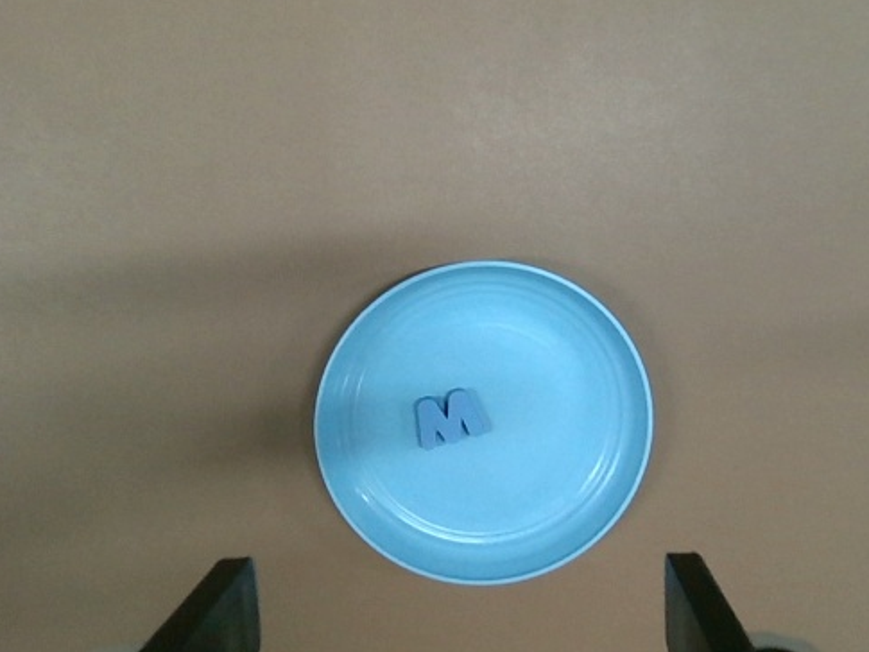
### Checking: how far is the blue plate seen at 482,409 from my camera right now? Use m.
In this image, the depth of the blue plate seen at 482,409 is roughly 0.421m.

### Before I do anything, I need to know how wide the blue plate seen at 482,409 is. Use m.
The span of the blue plate seen at 482,409 from edge to edge is 0.197m.

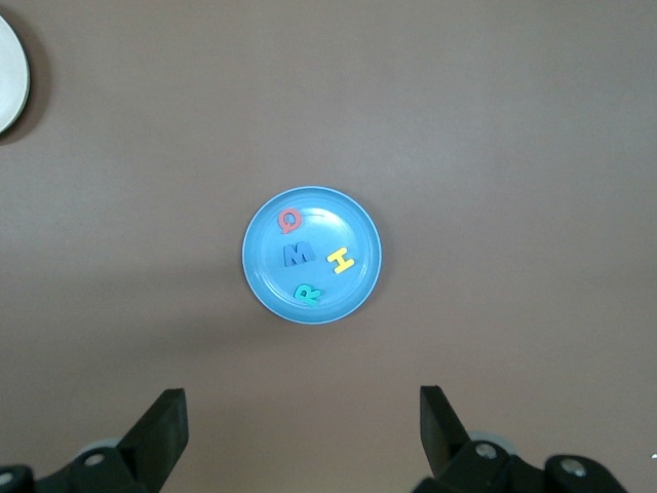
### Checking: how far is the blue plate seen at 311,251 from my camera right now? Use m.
In this image, the depth of the blue plate seen at 311,251 is roughly 0.580m.

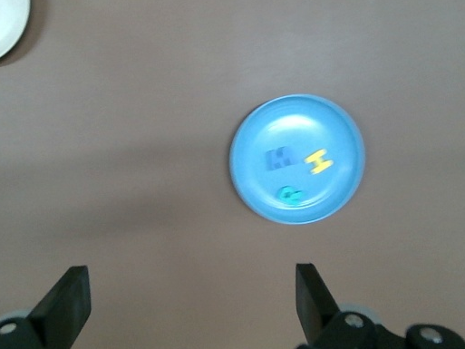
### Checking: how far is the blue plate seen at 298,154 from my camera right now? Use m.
In this image, the depth of the blue plate seen at 298,154 is roughly 0.543m.

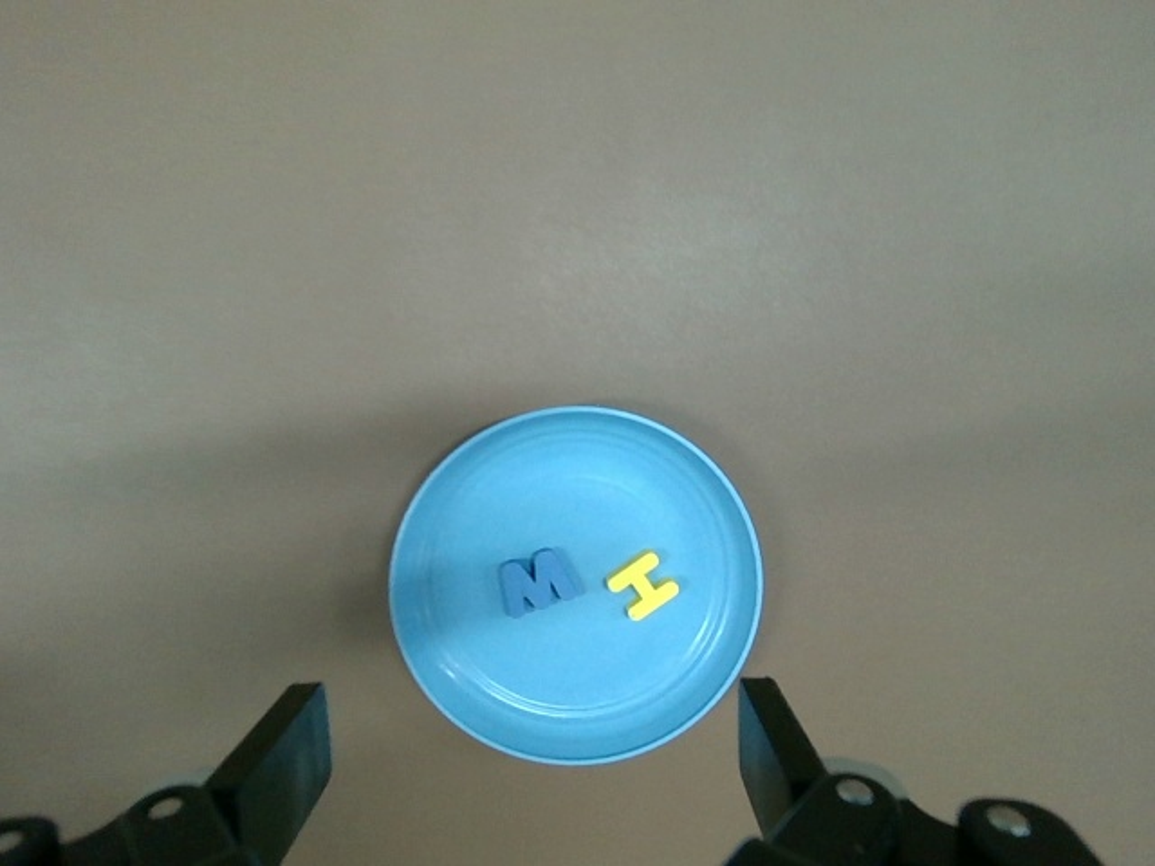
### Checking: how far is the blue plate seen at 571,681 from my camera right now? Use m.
In this image, the depth of the blue plate seen at 571,681 is roughly 0.393m.

